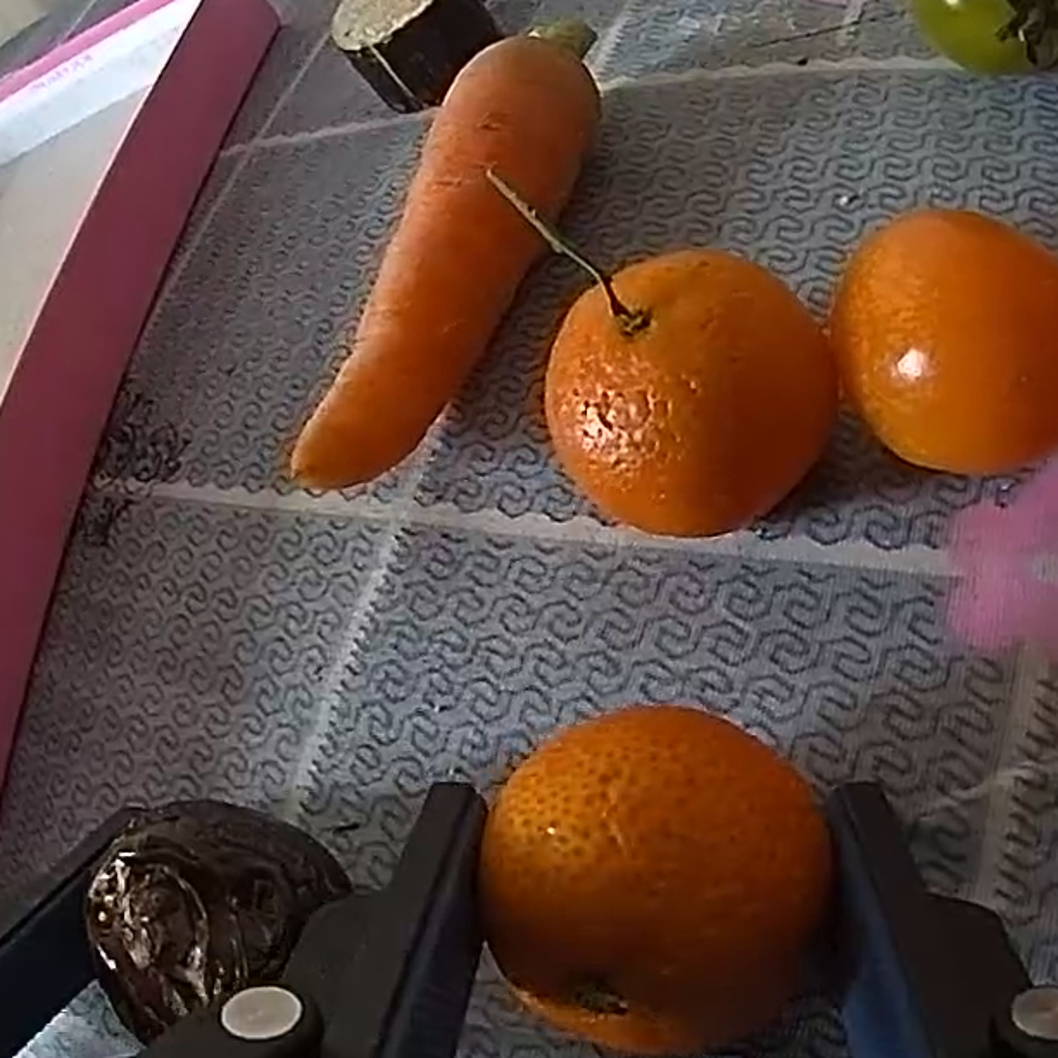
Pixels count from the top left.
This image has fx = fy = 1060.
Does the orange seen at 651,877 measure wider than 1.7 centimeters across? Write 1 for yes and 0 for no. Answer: 1
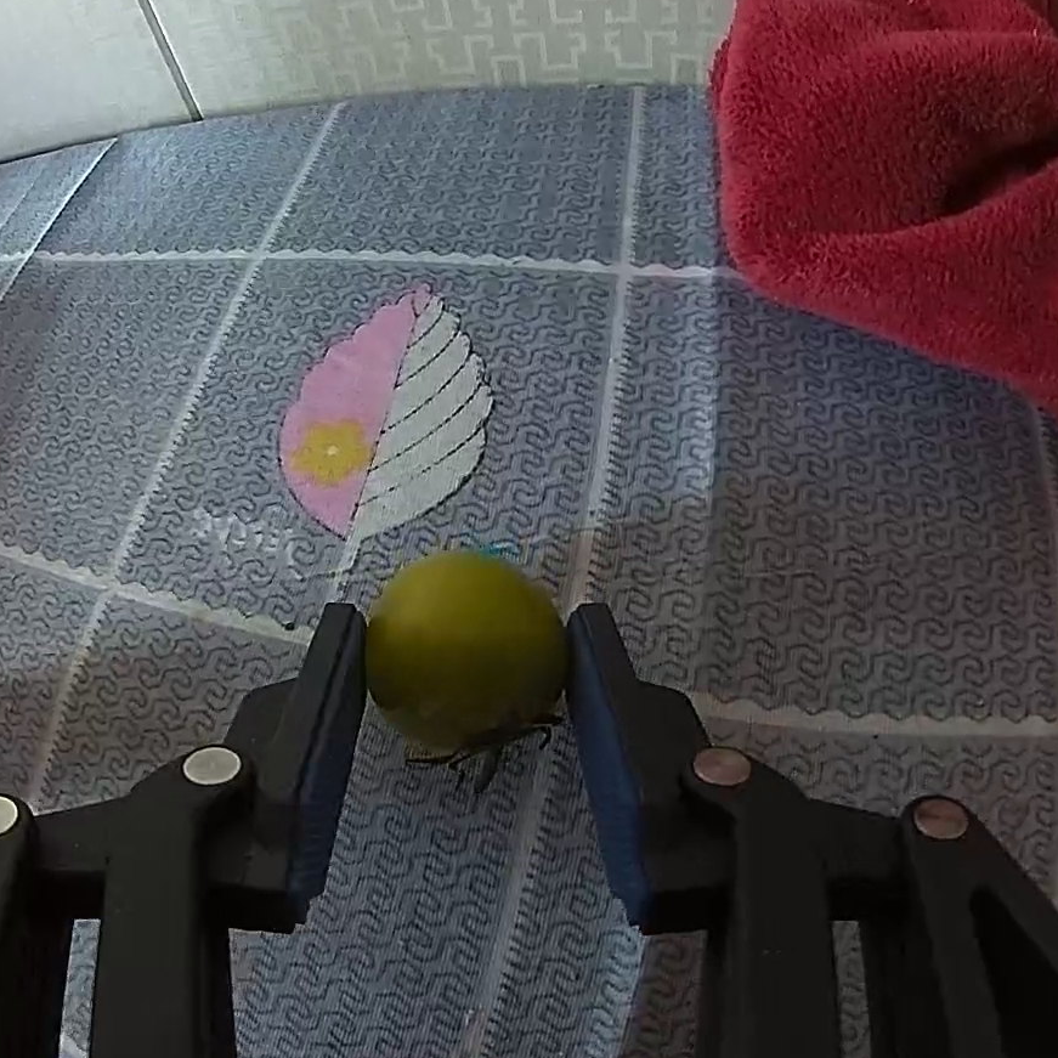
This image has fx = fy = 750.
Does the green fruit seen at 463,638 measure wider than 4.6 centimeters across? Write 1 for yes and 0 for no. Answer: 0
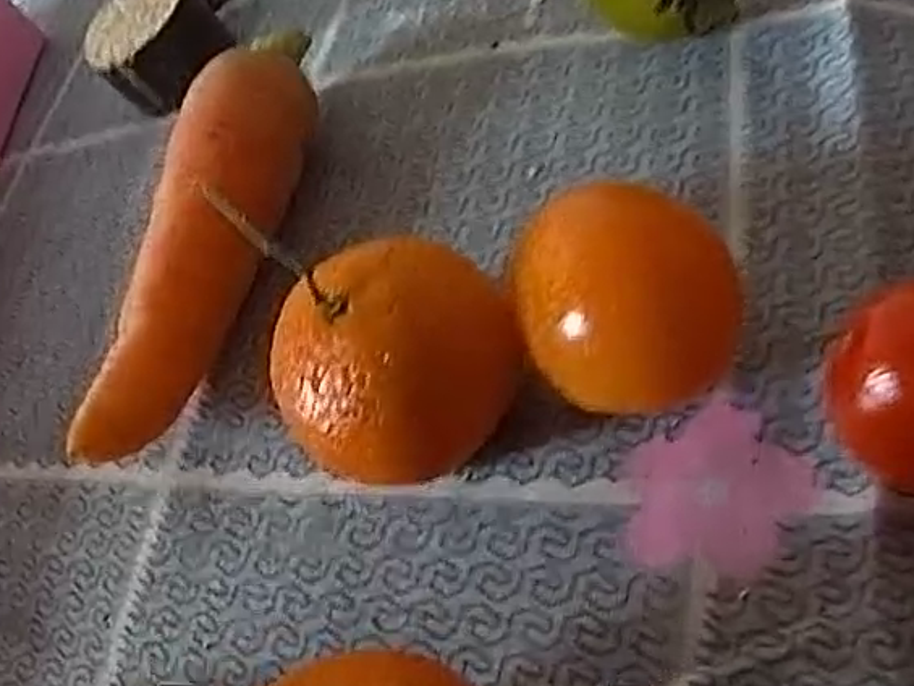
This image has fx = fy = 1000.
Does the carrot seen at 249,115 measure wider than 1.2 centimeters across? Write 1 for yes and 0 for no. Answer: 1
